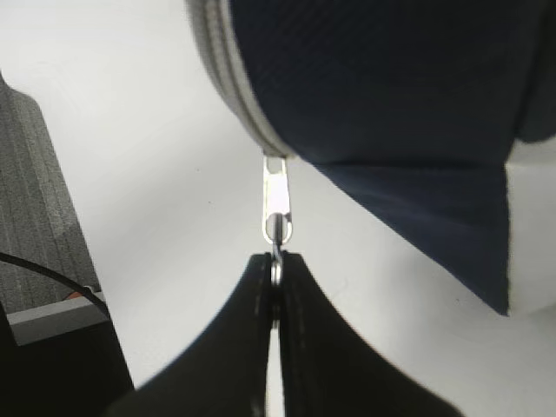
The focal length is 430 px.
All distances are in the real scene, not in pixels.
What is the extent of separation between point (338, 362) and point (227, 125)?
216 mm

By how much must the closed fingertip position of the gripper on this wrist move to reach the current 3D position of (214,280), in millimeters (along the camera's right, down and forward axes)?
(-36, 24, 121)

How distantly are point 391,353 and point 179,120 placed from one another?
0.191 m

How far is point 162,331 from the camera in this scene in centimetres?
24.5

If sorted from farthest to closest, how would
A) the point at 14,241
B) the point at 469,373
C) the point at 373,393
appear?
the point at 14,241
the point at 469,373
the point at 373,393

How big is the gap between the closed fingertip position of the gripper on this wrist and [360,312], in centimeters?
10.2

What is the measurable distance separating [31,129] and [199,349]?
1735 millimetres

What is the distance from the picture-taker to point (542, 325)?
17.9 cm

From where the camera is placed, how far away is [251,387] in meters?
0.062

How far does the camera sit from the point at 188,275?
0.818ft

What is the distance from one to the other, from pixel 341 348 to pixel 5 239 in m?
1.644

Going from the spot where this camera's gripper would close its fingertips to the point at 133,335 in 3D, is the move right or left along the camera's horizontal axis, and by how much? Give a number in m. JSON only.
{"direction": "left", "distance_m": 0.085}

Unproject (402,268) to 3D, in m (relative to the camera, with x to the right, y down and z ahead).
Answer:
(0.059, 0.036, 0.207)

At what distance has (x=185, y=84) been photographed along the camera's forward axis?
0.292 meters

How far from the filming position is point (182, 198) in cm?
26.7

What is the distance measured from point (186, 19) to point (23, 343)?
437mm

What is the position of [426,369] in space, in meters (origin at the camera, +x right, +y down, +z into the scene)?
(0.065, 0.079, 0.191)

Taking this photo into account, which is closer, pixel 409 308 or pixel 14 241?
pixel 409 308

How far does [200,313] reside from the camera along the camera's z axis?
9.44 inches

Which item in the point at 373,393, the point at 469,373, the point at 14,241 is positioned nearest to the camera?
the point at 373,393

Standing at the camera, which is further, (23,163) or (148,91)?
(23,163)

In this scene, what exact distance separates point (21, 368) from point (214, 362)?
1.708ft

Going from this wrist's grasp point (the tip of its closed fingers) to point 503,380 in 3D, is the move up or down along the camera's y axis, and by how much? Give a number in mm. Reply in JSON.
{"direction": "down", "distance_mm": 53}

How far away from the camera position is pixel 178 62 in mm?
301

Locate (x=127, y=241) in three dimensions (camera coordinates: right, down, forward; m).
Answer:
(-0.097, 0.031, 0.271)

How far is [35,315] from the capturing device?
2.022 ft

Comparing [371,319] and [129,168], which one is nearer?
[371,319]
